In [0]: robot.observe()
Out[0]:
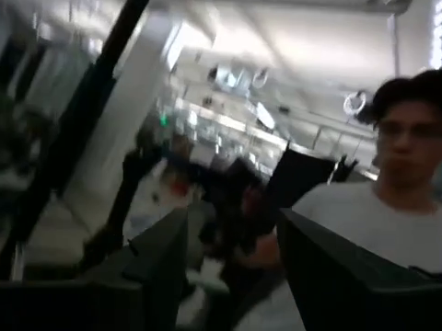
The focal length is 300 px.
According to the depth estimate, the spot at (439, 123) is 529 mm from the camera.
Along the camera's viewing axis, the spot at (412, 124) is 532 mm out.
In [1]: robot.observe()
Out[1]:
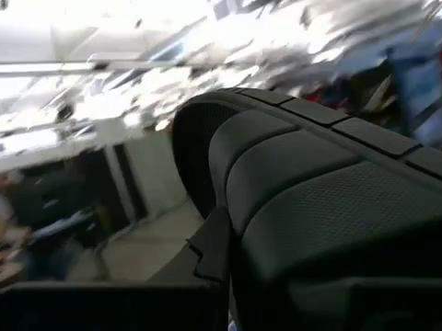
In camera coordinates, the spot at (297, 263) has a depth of 65 mm.
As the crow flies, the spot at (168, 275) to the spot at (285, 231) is 31 mm.
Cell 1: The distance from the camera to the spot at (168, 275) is 58 mm.
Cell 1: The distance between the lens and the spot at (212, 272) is 61 mm.
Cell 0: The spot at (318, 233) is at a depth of 84 mm.
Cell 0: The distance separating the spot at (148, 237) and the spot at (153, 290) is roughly 19 mm.
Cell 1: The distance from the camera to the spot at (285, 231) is 73 mm.
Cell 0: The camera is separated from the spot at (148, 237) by 78 mm.
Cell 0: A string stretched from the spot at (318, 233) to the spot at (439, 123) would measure 573 mm.
